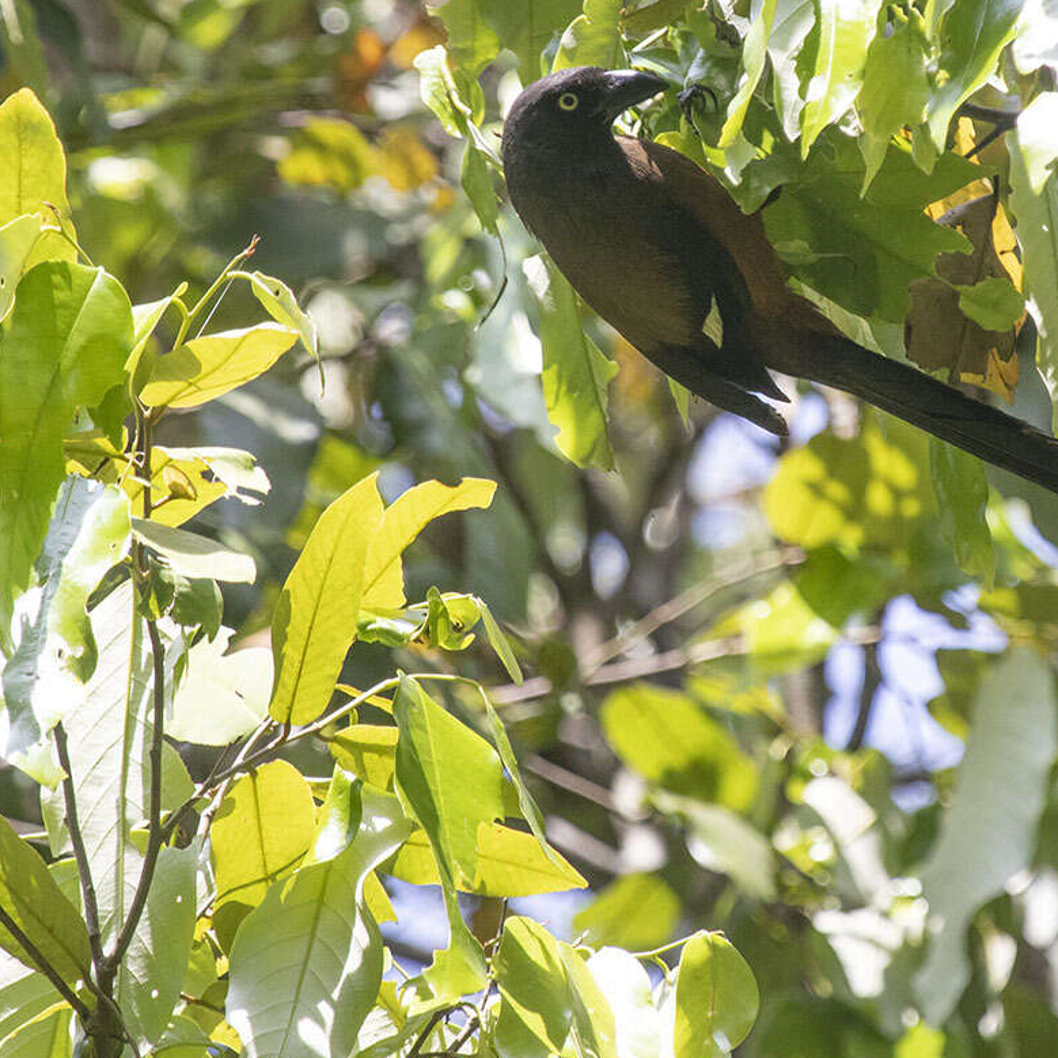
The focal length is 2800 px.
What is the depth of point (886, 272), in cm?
100.3
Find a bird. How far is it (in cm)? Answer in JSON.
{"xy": [755, 313], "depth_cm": 102.8}
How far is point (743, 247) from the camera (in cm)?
101.7
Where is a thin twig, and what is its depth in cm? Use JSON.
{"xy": [79, 845], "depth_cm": 95.8}
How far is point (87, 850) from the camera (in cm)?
96.7
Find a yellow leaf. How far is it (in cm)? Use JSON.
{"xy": [322, 605], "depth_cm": 97.9}
